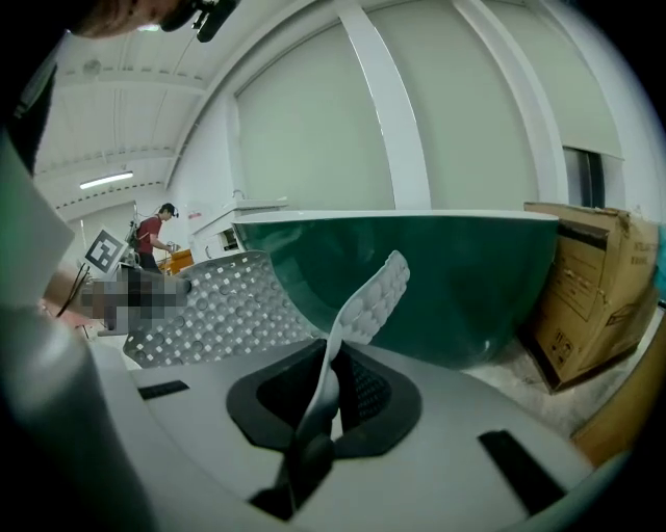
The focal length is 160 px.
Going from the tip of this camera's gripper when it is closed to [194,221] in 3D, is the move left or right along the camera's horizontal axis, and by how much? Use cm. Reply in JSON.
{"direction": "left", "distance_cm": 200.1}

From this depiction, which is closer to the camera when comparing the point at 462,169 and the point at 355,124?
the point at 462,169

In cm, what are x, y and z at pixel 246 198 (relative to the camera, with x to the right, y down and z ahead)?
(-107.6, -78.0, 169.1)

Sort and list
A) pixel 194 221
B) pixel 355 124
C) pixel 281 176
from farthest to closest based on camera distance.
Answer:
pixel 194 221, pixel 281 176, pixel 355 124

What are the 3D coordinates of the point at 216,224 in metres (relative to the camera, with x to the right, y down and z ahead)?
(-0.851, -0.275, 0.968)

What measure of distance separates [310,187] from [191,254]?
6.616ft

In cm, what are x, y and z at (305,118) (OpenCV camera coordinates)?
(-25.9, -128.6, 109.8)

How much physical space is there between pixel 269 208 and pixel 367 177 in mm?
781

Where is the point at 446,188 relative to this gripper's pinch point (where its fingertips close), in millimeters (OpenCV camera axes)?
(698, -511, 686)

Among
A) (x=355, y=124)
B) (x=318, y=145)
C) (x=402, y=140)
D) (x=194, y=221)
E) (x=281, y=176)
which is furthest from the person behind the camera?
(x=194, y=221)

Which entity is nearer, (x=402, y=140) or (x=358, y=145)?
(x=402, y=140)

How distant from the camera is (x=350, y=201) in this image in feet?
4.014

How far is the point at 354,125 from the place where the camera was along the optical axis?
38.70 inches

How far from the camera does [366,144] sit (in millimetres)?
1020

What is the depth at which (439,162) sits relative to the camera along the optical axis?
77.5 centimetres

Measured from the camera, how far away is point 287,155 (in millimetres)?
1294

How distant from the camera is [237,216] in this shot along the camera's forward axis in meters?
0.858

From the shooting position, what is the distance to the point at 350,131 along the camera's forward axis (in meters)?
1.016

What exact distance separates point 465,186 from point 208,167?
2.875 m

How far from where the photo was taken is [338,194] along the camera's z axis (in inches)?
49.15

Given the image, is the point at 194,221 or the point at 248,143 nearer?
the point at 248,143

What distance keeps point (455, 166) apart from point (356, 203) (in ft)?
2.447

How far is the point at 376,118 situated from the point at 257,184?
1354mm

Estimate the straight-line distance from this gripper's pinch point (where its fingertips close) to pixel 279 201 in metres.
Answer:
1.225

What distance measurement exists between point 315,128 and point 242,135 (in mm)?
1047

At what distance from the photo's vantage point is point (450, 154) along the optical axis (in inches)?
28.73
